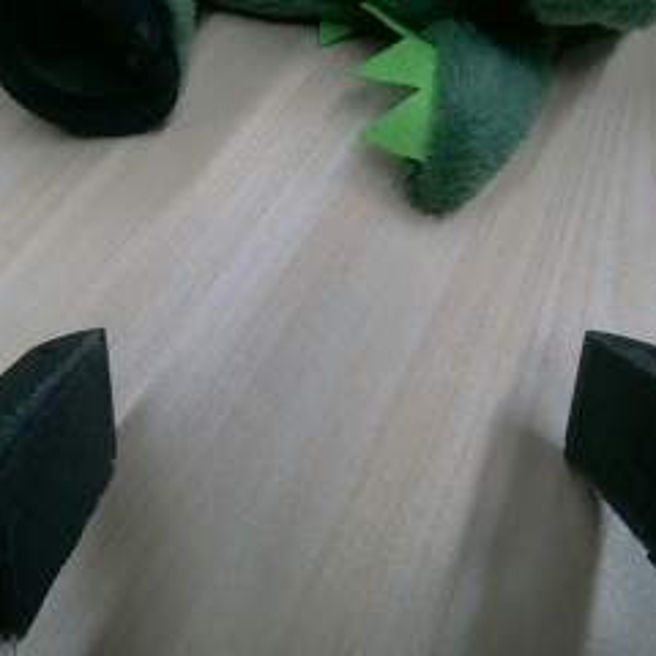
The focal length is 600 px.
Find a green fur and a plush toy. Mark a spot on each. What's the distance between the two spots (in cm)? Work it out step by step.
Green fur: pixel (493, 77), depth ≈ 12.1 cm
Plush toy: pixel (86, 58), depth ≈ 13.5 cm
Gap in the image plane ≈ 8.9 cm
Depth gap = 13.5 − 12.1 = 1.4 cm
Straight-line distance = √(gap in the image plane² + depth gap²) = √(8.9² + 1.4²) = 9.0 cm
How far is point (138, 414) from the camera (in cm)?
10.7
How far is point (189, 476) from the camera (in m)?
0.102
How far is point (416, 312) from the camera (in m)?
0.117
